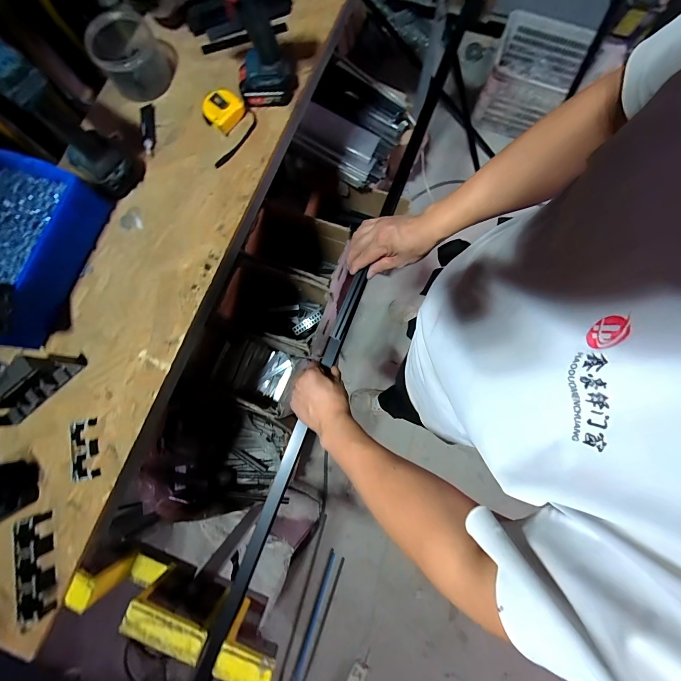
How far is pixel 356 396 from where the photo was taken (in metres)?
1.380

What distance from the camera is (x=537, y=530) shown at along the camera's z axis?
0.747 feet

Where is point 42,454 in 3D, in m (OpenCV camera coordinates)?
(-0.481, 0.185, 0.510)

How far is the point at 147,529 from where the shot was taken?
106.9 cm

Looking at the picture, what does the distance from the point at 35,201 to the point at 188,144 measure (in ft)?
0.905

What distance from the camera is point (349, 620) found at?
130.0cm

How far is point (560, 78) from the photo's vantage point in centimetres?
154.9

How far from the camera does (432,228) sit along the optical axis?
48.0 centimetres

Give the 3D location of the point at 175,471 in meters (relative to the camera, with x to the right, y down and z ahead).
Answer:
(-0.516, 0.408, 0.984)

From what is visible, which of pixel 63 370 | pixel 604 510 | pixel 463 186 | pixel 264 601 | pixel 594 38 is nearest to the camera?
pixel 604 510

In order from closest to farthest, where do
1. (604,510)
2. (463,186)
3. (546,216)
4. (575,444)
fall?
(604,510)
(575,444)
(546,216)
(463,186)

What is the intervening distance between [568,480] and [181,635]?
590 millimetres

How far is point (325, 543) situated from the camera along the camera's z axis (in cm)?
132.1

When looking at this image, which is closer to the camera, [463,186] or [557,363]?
[557,363]

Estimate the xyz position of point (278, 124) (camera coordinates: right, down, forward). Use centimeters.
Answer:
(-12.1, -42.2, 61.6)

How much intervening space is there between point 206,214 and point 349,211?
810 millimetres

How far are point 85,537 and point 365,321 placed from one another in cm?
114.4

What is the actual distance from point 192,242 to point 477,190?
1.575ft

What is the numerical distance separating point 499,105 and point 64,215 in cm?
181.1

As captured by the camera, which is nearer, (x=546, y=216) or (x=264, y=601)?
(x=546, y=216)

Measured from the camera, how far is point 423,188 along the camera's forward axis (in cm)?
156.0

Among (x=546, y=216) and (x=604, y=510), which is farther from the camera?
(x=546, y=216)

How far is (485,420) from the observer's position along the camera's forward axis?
0.264m
